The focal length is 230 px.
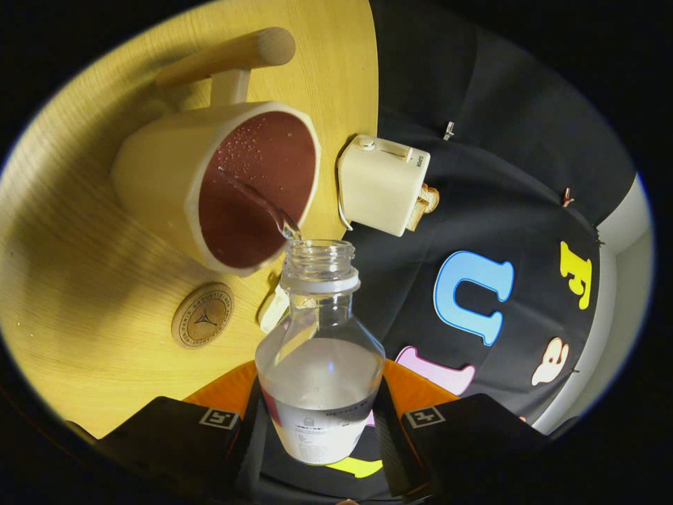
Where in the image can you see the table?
(78, 280)

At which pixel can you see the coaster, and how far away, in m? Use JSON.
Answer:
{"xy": [202, 315], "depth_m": 0.199}

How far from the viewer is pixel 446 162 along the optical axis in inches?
32.33

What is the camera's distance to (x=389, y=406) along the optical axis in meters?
0.075

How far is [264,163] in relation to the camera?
10.6cm

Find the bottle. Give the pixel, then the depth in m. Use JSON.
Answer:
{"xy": [319, 350], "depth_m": 0.084}

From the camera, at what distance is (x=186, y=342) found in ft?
0.597

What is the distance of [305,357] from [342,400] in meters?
0.028

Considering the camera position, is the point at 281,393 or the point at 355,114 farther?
the point at 355,114

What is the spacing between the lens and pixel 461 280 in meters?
0.646

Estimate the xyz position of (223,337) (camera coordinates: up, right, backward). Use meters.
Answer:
(-0.124, -0.143, -0.249)

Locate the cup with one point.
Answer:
[219, 186]

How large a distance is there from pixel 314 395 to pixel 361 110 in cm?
54.5

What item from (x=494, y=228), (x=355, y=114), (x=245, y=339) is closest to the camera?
(x=245, y=339)

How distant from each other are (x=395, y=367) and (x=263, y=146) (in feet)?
0.491

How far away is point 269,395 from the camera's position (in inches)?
3.24

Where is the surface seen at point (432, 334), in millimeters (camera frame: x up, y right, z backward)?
(-268, 282, -590)

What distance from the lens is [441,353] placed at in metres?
0.564

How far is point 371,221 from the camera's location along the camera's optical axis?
1.644 feet

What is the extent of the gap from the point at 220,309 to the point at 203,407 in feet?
0.606

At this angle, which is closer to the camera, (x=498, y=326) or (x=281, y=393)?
(x=281, y=393)

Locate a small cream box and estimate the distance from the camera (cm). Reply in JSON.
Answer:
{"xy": [275, 308], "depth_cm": 34.8}
